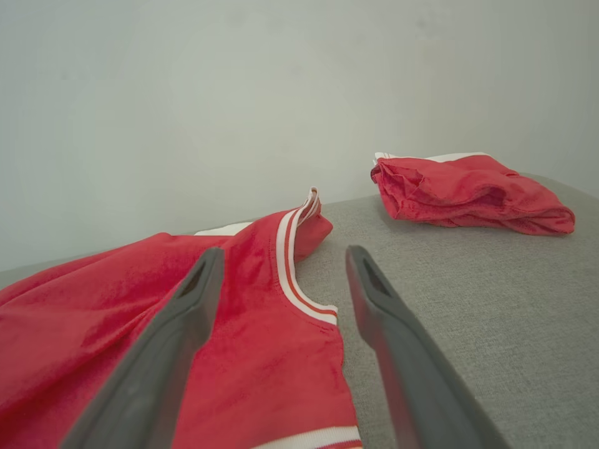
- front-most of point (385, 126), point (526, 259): point (526, 259)
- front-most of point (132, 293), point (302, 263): point (132, 293)
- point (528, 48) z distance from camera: 50.1 centimeters
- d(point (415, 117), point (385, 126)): 5.4 centimeters
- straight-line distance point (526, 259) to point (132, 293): 32.2 centimeters
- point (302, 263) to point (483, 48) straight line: 48.2 centimeters
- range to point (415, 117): 53.7 centimeters
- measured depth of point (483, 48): 50.0 centimeters
